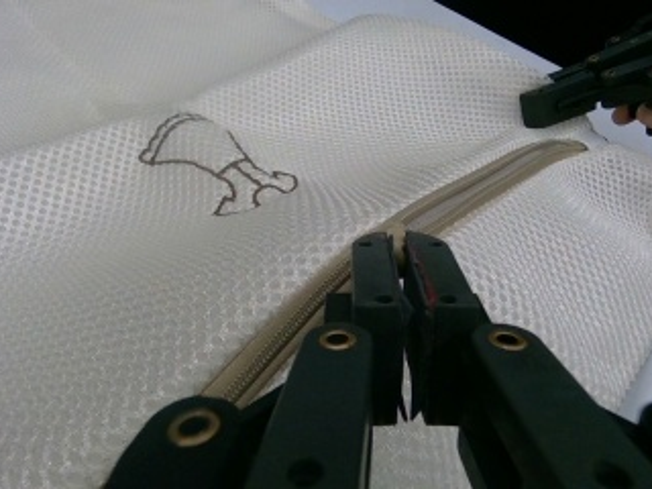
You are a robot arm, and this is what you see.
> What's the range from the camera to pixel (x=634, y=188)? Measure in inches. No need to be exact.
about 8 in
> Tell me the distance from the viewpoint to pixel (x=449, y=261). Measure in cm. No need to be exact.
about 9 cm
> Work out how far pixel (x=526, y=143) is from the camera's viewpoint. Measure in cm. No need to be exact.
about 23 cm
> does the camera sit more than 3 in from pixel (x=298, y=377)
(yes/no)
no
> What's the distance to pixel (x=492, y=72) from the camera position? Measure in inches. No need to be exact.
about 10 in
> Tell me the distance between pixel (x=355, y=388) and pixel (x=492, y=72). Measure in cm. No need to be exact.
about 25 cm
